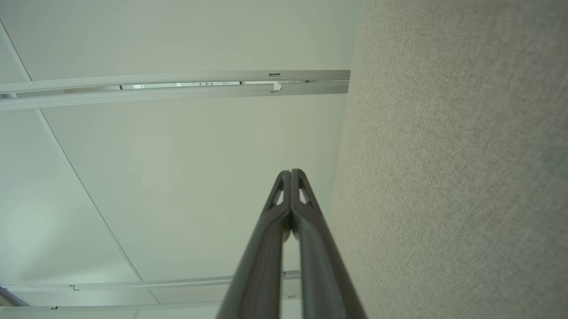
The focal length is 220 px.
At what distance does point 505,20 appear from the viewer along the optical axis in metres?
0.12

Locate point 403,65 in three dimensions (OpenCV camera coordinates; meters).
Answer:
(0.121, -0.095, 0.219)

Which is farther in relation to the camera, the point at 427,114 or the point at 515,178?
the point at 427,114

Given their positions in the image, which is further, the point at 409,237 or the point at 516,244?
the point at 409,237

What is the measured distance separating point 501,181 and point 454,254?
66mm

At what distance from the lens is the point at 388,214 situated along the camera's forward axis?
0.25 meters

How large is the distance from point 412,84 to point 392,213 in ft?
0.45

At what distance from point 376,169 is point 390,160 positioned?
0.04m

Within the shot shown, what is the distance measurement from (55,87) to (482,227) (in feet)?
3.13

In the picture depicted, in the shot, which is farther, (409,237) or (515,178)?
(409,237)

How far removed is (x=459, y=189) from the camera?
0.15 meters

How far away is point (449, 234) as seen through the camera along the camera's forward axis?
0.16 metres

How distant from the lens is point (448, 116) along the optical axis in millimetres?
162

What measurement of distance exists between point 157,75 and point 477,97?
70.2cm

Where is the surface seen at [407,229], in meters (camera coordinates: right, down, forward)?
(0.125, 0.071, 0.217)

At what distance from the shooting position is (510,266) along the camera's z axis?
0.391 ft

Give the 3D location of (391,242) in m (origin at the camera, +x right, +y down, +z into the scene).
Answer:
(0.122, 0.094, 0.245)

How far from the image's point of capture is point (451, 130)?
161 millimetres

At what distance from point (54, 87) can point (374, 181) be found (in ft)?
2.89

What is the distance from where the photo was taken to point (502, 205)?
0.409 ft

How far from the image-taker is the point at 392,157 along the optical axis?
244 mm
